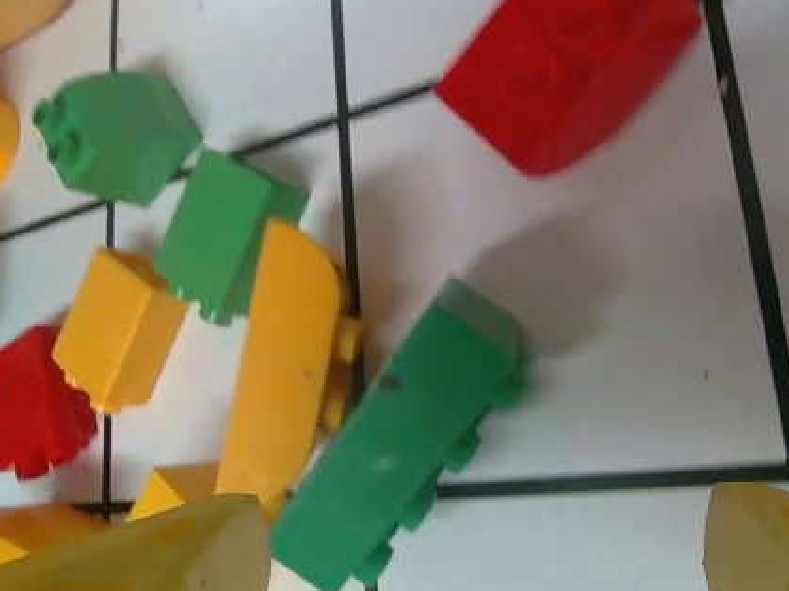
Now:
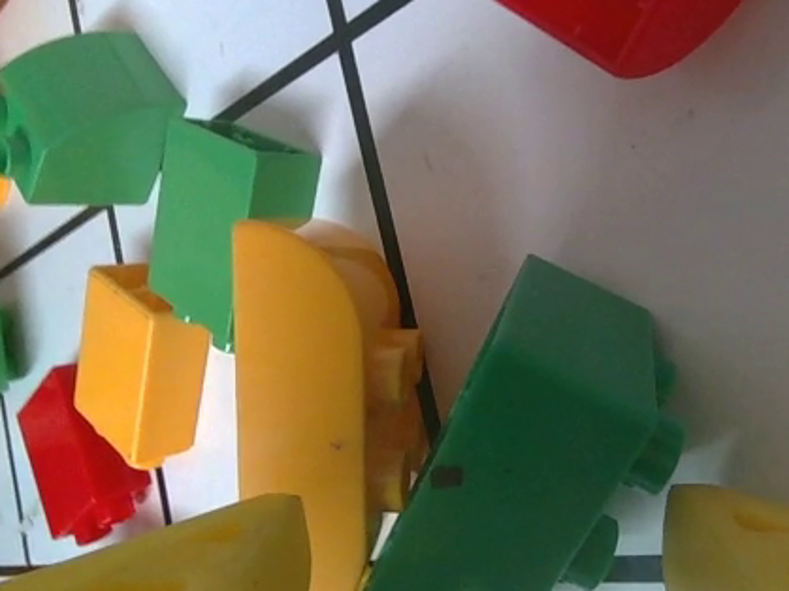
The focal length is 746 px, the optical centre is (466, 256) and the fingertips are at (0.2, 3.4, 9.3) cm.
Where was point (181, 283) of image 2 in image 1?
[185, 266]
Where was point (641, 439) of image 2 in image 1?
[503, 372]
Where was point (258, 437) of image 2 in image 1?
[254, 365]
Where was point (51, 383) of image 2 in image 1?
[30, 336]
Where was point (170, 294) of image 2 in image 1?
[170, 274]
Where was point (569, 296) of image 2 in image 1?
[473, 300]
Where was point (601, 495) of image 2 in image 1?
[475, 407]
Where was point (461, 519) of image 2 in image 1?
[393, 411]
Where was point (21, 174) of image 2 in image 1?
[66, 165]
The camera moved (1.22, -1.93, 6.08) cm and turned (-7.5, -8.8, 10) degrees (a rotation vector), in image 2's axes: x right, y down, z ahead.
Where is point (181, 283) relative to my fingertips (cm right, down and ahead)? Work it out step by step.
Match in image 1: (185, 266)
Lens distortion: small
Corrected for the turn = (185, 266) rotated by (7.5, 8.8, -10) degrees = (306, 207)
Shift in x = 306 − 181 = 125 px
Pixels from centre = 306 − 466 = -160 px
Depth = (focal length × move right − pixels from centre × move ahead) / shift = (746 × 1.22 − (-160) × 6.08) / 125 = (910.12 − (-972.8)) / 125 = 1882.92 / 125 = 15.1 cm
Right of the camera = (x − centre x) × depth / focal length = (181 − 466) × 15.1 / 746 = -5.8 cm
Down from the camera = (y − centre y) × depth / focal length = (283 − 256) × 15.1 / 746 = 0.5 cm
Offset = (right, down, depth) − fingertips = (-5.8, 0.5, 15.1) − (0.2, 3.4, 9.3) = (-6.0, -2.9, 5.8) cm
Is that point where the fingertips would close? no
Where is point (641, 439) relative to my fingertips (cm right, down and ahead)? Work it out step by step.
Match in image 1: (503, 372)
Lens distortion: small
Corrected for the turn = (503, 372) rotated by (7.5, 8.8, -10) degrees = (630, 257)
Shift in y = 257 − 439 = -182 px
Pixels from centre = 257 − 256 = 1 px
Depth = (focal length × move down − pixels from centre × move ahead) / shift = (746 × (-1.93) − 1 × 6.08) / (-182) = (-1439.78 − 6.08) / (-182) = -1445.86 / (-182) = 7.9 cm
Right of the camera = (x − centre x) × depth / focal length = (641 − 466) × 7.9 / 746 = 1.9 cm
Down from the camera = (y − centre y) × depth / focal length = (439 − 256) × 7.9 / 746 = 1.9 cm
Offset = (right, down, depth) − fingertips = (1.9, 1.9, 7.9) − (0.2, 3.4, 9.3) = (1.7, -1.5, -1.4) cm
Is that point where the fingertips would close? no
